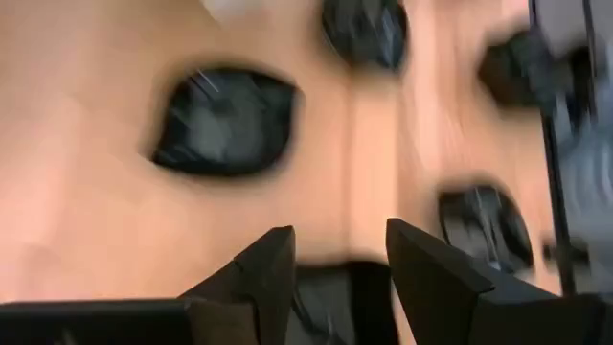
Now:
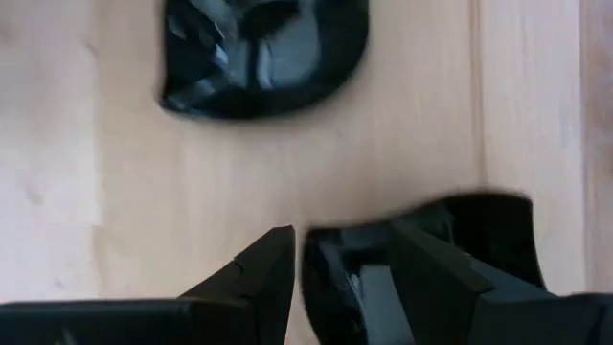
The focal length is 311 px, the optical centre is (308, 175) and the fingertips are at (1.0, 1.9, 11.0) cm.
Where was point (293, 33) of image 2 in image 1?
[238, 127]
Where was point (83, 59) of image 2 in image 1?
[67, 107]
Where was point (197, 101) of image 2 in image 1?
[184, 160]
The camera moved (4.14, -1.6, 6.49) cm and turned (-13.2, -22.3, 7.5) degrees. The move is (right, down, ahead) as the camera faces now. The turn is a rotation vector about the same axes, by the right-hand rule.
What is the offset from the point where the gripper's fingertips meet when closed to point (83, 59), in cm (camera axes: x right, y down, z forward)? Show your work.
Match in image 1: (67, 107)
Lens distortion: small
With the camera's turn undone = (67, 107) rotated by (13.2, 22.3, -7.5) degrees = (204, 69)
Parallax in x = 204 - 83 = 121 px
Pixels from centre = 204 - 308 = -104 px
Depth = (focal length * move right - pixels from centre * move ahead) / parallax = (311 * 4.14 - (-104) * 6.49) / 121 = (1287.54 - (-674.96)) / 121 = 1962.5 / 121 = 16.2 cm
Right of the camera: about -11.9 cm
Down from the camera: about -6.1 cm
From the fingertips = (right, down, depth) - fingertips = (-11.9, -6.1, 16.2) - (1.0, 1.9, 11.0) = (-12.9, -8.0, 5.2) cm
Between the fingers? no
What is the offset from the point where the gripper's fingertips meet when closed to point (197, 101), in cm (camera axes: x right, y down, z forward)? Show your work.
Match in image 1: (184, 160)
Lens distortion: small
With the camera's turn undone = (184, 160) rotated by (13.2, 22.3, -7.5) degrees = (304, 97)
Parallax in x = 304 - 197 = 107 px
Pixels from centre = 304 - 308 = -4 px
Depth = (focal length * move right - pixels from centre * move ahead) / parallax = (311 * 4.14 - (-4) * 6.49) / 107 = (1287.54 - (-25.96)) / 107 = 1313.5 / 107 = 12.3 cm
Right of the camera = (x - centre x) * depth / focal length = (197 - 308) * 12.3 / 311 = -4.4 cm
Down from the camera = (y - centre y) * depth / focal length = (101 - 175) * 12.3 / 311 = -2.9 cm
From the fingertips = (right, down, depth) - fingertips = (-4.4, -2.9, 12.3) - (1.0, 1.9, 11.0) = (-5.4, -4.8, 1.3) cm
Between the fingers? no
